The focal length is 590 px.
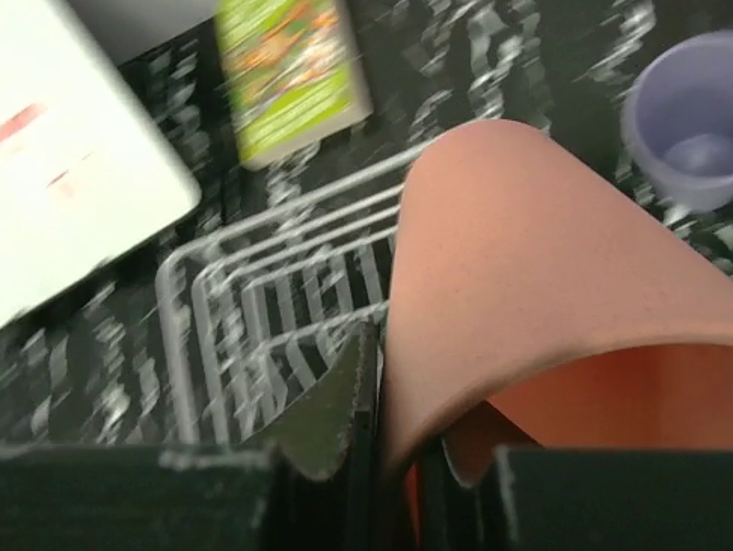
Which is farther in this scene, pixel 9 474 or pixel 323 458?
pixel 323 458

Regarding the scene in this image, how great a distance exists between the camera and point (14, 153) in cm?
63.0

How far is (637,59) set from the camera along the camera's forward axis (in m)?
0.46

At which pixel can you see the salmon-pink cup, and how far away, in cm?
(594,293), 8.6 cm

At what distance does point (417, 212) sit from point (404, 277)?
0.089 feet

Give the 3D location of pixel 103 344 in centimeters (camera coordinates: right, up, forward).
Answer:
(-30.1, -7.9, 69.5)

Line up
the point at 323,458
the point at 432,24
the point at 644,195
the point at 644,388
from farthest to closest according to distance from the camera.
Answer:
1. the point at 432,24
2. the point at 644,195
3. the point at 644,388
4. the point at 323,458

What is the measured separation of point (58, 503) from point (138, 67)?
79.2cm

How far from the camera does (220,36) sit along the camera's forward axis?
674 millimetres

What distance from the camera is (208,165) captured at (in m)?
0.66

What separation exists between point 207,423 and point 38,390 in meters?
0.27

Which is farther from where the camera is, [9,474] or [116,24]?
[116,24]

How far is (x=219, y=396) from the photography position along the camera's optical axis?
0.61 meters

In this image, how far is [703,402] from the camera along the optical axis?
126 millimetres

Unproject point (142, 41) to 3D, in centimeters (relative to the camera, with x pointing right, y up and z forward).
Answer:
(-26.6, 27.8, 71.2)

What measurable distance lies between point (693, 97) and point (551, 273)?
0.36 metres

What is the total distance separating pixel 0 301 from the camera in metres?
0.72

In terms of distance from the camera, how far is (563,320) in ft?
0.27
